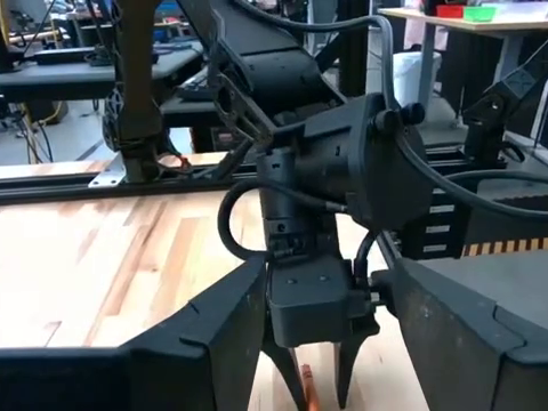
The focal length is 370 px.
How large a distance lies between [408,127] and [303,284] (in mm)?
114

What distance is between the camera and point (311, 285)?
0.225 meters

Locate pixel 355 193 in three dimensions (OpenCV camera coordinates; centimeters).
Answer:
(4.5, -0.7, 20.3)

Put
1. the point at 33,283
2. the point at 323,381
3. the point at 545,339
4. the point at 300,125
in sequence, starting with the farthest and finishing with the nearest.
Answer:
1. the point at 33,283
2. the point at 323,381
3. the point at 300,125
4. the point at 545,339

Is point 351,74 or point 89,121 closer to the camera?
point 351,74

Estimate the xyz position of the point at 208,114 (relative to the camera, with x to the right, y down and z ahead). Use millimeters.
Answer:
(-152, -213, 881)

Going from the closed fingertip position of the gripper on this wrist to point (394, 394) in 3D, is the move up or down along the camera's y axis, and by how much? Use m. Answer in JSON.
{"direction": "down", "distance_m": 0.135}

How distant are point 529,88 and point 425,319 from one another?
63.8 centimetres

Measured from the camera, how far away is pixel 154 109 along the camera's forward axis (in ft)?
1.890

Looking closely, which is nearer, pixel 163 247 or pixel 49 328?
pixel 49 328

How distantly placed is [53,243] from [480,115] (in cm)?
69.8

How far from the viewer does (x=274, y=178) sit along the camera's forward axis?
0.253m

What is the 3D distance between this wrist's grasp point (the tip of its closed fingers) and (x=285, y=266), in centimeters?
13.7

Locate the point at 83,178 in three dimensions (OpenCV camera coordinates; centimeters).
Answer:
(-33.8, -4.8, 68.0)

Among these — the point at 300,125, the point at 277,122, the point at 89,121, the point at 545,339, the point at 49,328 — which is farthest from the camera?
the point at 89,121

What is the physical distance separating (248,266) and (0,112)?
115.4 centimetres

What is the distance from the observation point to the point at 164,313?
0.399m

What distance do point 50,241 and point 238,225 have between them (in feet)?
0.864

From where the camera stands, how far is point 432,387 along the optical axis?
80mm

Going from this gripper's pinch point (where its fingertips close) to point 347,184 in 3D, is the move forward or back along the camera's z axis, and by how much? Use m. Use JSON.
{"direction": "forward", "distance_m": 0.097}

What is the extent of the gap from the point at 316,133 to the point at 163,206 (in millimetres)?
433

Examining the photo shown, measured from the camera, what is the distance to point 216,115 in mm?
890

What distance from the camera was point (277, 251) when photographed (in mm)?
255

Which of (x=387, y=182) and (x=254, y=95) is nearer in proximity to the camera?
(x=387, y=182)

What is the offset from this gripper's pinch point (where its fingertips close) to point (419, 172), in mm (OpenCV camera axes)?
(68, -39, 104)

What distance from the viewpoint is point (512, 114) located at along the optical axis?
0.581 metres

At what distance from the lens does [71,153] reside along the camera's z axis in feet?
10.330
